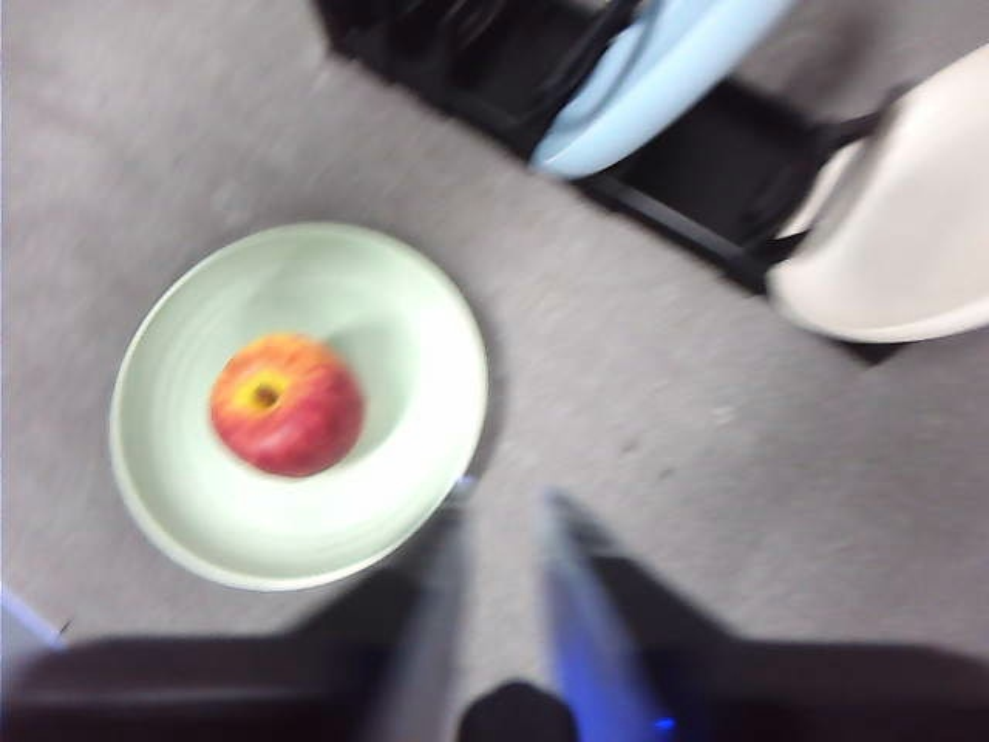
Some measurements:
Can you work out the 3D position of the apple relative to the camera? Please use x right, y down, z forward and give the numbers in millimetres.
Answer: [-103, 17, 329]
